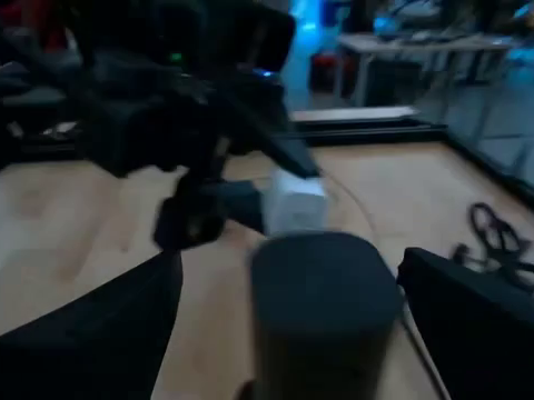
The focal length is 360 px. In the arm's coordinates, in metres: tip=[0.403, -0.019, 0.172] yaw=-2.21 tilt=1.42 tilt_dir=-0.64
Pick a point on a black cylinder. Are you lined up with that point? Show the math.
Black cylinder: pixel (325, 290)
Where the gripper would land if lowered straight down: (288, 317)
Error right in the picture ≈ 0.014 m
Error up in the picture ≈ 0.012 m
Picture right, in the arm's axes = (cos(yaw), sin(yaw)) = (cos(-2.21), sin(-2.21)) = (-0.597, -0.803)
Picture up, in the arm's axes = (-sin(yaw), cos(yaw)) = (0.803, -0.597)
Move = error right · picture right + error up · picture up = 0.014 · (-0.597, -0.803) + 0.012 · (0.803, -0.597) = (0.001, -0.018) m
Goal = tip + move = (0.403, -0.019) + (0.001, -0.018) = (0.404, -0.037) m
Distance to move = √(0.001² + (-0.018)²) = 0.018 m
Lined up (within 0.02 m)? 0.018 < 0.02, so yes
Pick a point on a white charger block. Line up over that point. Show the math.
White charger block: pixel (295, 206)
Where the gripper would land if lowered straight down: (288, 317)
Error right in the picture ≈ 0.009 m
Error up in the picture ≈ 0.083 m
Picture right, in the arm's axes = (cos(yaw), sin(yaw)) = (cos(-2.21), sin(-2.21)) = (-0.597, -0.803)
Picture up, in the arm's axes = (-sin(yaw), cos(yaw)) = (0.803, -0.597)
Move = error right · picture right + error up · picture up = 0.009 · (-0.597, -0.803) + 0.083 · (0.803, -0.597) = (0.061, -0.057) m
Goal = tip + move = (0.403, -0.019) + (0.061, -0.057) = (0.464, -0.076) m
Distance to move = √(0.061² + (-0.057)²) = 0.083 m
Lined up before moving (within 0.02 m)? 0.083 ≥ 0.02, so no
